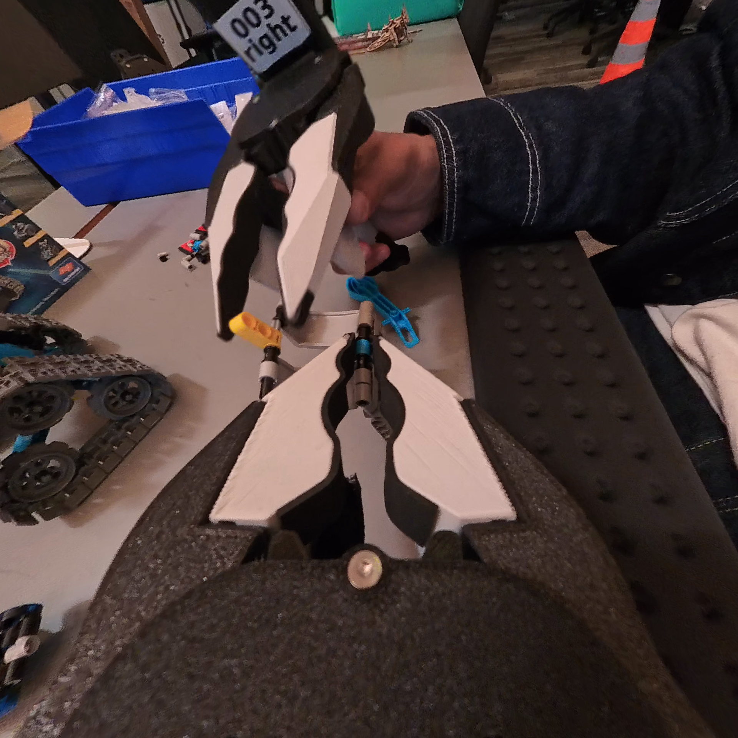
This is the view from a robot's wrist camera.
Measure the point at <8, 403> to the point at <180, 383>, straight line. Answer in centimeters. 9.4
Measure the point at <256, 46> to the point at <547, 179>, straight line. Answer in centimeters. 20.3
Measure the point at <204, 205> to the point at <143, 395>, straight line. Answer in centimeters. 33.3
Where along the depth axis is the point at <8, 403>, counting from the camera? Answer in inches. 6.7
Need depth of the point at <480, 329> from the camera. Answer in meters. 0.223
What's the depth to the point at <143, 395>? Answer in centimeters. 23.0
